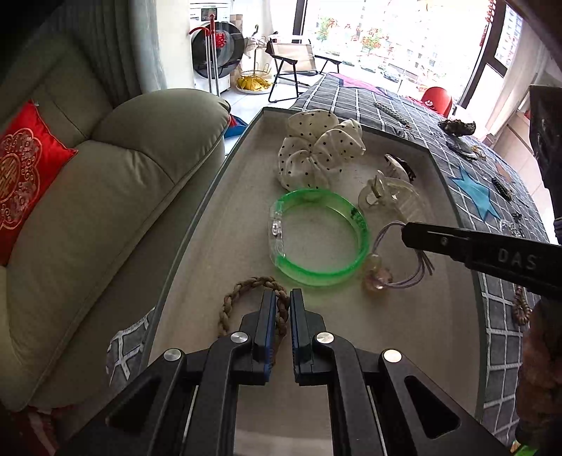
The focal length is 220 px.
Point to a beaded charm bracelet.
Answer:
[381,272]

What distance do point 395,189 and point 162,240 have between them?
44.1 cm

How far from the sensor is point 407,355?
0.380 feet

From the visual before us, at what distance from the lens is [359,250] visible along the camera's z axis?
15.0 centimetres

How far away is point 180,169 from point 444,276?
44.0cm

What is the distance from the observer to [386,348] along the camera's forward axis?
11.8cm

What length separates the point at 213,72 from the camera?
0.898 metres

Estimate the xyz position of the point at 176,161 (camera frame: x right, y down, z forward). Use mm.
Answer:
(-203, -150, 358)

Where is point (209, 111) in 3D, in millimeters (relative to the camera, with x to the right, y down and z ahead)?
(-157, -275, 387)

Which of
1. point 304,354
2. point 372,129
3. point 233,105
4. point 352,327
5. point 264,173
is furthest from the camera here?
point 233,105

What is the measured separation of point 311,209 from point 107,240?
34.5cm

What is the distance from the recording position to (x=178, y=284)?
111mm

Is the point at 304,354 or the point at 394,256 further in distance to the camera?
the point at 394,256

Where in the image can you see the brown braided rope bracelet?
(244,287)

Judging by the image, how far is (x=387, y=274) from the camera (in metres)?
0.140

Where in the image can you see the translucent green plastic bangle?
(318,235)

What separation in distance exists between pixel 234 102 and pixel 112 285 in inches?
64.29

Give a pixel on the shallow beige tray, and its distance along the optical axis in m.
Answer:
(211, 217), 0.142 m

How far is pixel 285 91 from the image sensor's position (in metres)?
1.554

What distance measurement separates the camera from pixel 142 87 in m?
0.504

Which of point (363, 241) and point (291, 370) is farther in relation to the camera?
point (363, 241)
